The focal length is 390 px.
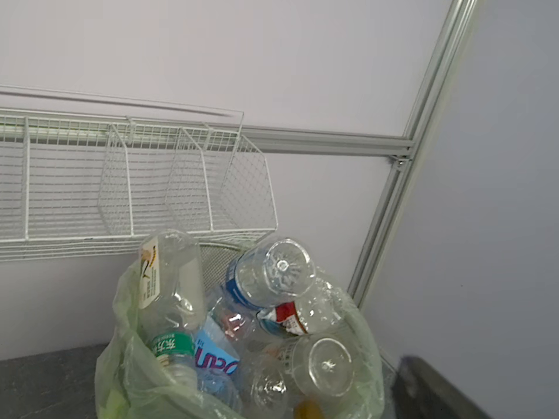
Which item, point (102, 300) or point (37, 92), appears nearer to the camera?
point (37, 92)

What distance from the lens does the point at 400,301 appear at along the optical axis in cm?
99.3

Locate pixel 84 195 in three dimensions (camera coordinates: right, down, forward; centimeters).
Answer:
(-29.7, -1.8, 56.3)

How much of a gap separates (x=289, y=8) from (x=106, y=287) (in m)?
0.531

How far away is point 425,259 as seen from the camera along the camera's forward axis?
0.940m

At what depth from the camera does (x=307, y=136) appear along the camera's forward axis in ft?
2.433

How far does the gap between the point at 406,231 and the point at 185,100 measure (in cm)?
59.4

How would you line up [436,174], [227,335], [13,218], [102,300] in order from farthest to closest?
[436,174], [102,300], [13,218], [227,335]

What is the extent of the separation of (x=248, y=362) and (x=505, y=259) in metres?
0.577

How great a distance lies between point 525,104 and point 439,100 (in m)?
0.142

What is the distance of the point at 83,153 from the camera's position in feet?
1.749

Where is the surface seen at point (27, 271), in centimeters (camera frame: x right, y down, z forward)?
(-39.0, 9.5, 56.2)

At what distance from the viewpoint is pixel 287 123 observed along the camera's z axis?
72.4 cm

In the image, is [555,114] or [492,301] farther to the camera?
[492,301]

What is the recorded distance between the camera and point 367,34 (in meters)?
0.739

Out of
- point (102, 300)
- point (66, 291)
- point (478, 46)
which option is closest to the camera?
point (66, 291)

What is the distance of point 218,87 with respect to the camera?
608 millimetres

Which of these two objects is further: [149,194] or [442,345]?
[442,345]

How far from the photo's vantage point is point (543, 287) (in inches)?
31.10

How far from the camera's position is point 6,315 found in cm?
56.8

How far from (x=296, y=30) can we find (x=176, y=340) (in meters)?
0.494

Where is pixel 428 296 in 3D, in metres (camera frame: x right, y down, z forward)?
(0.290, 0.160, 0.944)

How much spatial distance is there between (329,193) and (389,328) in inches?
13.53
